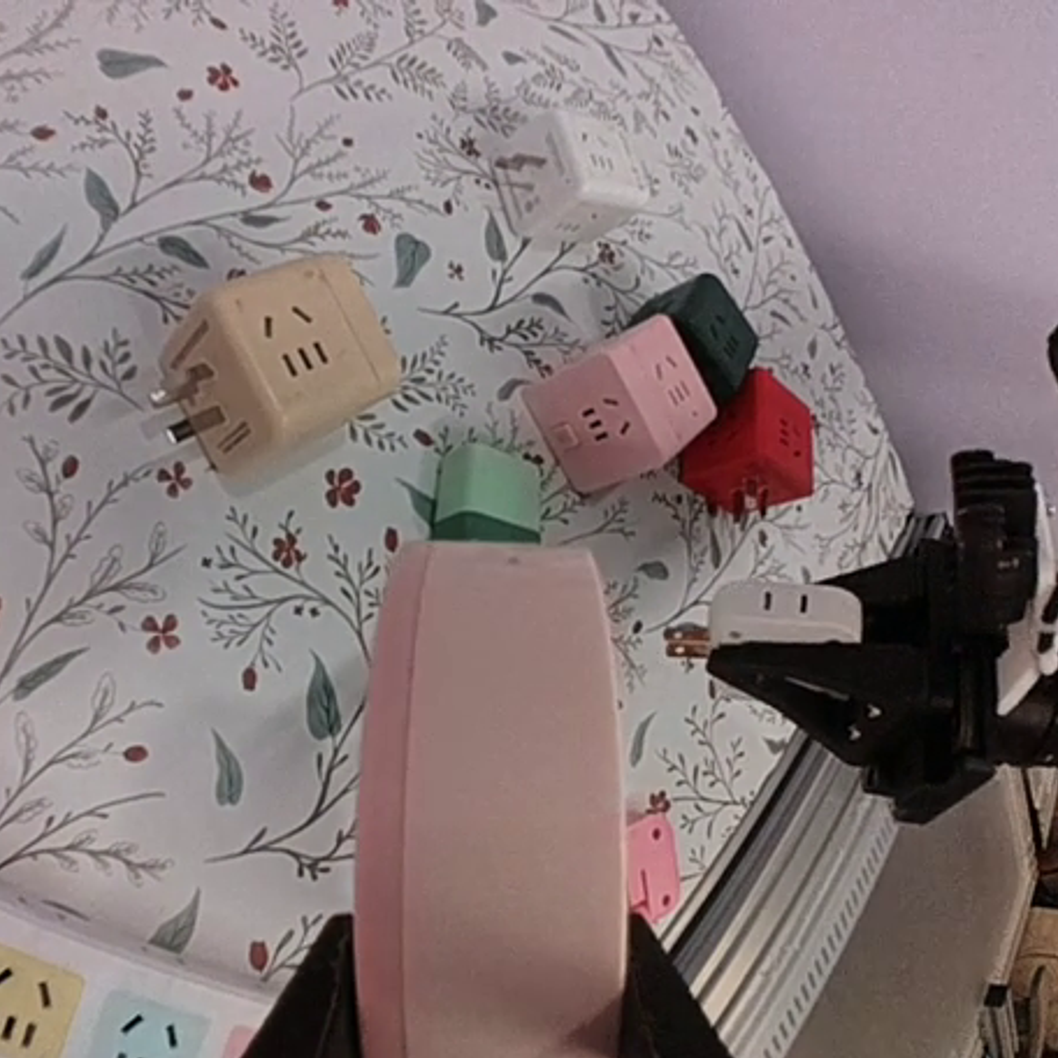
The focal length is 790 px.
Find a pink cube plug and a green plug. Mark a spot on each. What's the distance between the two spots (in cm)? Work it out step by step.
Pink cube plug: pixel (616, 411), depth ~ 34.8 cm
Green plug: pixel (486, 486), depth ~ 32.0 cm
Difference in the image plane ~ 6.8 cm
Depth difference = 34.8 - 32.0 = 2.8 cm
Distance = sqrt(difference in the image plane**2 + depth difference**2) = sqrt(6.8**2 + 2.8**2) = 7.4 cm
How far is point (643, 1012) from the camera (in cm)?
7.0
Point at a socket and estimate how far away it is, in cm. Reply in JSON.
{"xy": [17, 998], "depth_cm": 17.3}
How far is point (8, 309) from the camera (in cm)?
23.6
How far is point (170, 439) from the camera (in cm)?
26.8
